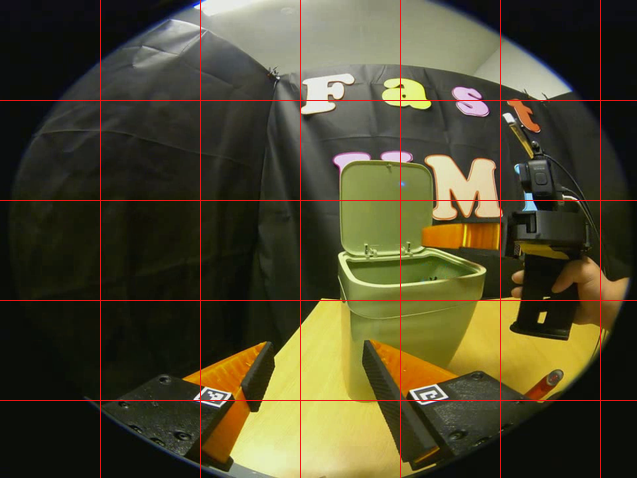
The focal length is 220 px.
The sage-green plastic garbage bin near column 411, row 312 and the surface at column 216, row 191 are 71 centimetres apart.
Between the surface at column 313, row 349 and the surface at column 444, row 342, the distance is 34 centimetres.
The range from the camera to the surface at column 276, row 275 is 102 centimetres.
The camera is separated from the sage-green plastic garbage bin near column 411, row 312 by 22 centimetres.
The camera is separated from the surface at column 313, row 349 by 46 centimetres.
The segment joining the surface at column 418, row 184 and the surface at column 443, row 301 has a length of 27 centimetres.
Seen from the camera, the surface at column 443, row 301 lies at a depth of 22 centimetres.
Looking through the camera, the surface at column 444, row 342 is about 23 centimetres away.
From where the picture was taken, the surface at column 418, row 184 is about 38 centimetres away.
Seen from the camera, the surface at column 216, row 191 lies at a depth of 66 centimetres.
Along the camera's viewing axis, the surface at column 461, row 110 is 62 centimetres out.
